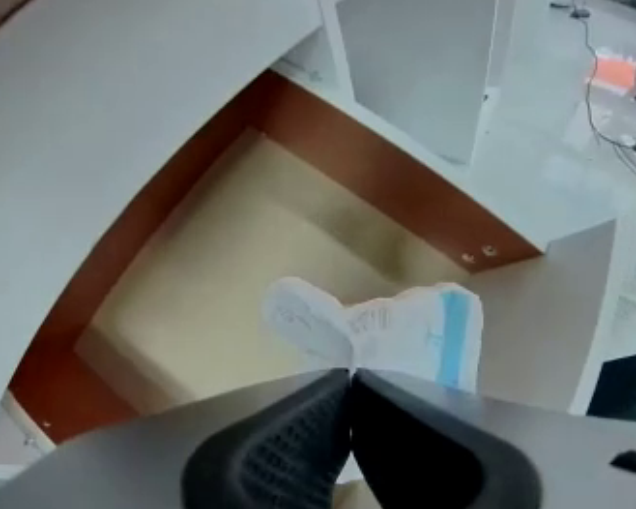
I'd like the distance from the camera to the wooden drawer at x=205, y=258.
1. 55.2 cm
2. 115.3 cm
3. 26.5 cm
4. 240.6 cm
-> 3. 26.5 cm
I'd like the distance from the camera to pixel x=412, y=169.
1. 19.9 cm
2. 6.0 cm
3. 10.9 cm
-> 1. 19.9 cm
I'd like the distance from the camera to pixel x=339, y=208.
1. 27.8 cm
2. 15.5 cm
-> 1. 27.8 cm
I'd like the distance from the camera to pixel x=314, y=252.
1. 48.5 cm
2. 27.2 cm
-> 2. 27.2 cm
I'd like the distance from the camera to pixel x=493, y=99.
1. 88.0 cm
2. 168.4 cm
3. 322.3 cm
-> 1. 88.0 cm
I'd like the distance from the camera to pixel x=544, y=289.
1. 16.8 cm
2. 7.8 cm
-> 1. 16.8 cm
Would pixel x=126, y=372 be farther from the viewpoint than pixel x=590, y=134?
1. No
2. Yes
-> 1. No
